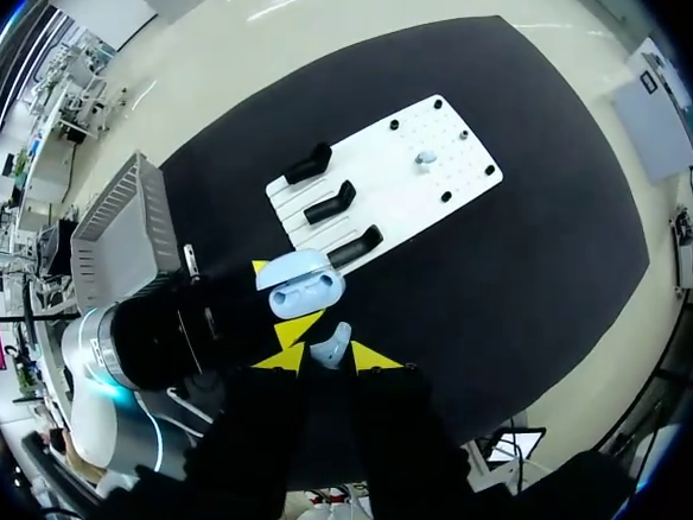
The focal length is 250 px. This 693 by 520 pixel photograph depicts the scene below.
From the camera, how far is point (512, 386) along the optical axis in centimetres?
27.3

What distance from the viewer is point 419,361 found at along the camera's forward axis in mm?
293

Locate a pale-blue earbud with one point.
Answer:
(332, 343)

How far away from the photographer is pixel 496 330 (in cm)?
28.1

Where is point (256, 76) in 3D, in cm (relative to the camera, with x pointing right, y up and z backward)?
(-16.2, 34.0, -35.1)

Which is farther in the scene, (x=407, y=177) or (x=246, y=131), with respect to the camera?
(x=246, y=131)

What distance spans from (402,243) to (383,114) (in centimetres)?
18.9

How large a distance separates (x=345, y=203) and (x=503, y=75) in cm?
39.1

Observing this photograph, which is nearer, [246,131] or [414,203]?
[414,203]

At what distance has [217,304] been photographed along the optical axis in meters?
0.177

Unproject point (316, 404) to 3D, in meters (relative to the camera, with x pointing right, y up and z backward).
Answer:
(-0.040, -0.200, -0.306)

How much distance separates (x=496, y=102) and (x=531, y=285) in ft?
0.945

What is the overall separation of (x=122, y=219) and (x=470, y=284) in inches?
26.04

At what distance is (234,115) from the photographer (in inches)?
13.73

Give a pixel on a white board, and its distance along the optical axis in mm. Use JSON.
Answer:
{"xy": [445, 156], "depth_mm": 296}

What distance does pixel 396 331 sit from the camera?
0.298m

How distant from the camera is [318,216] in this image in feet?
0.955

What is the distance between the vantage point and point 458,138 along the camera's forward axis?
11.61 inches
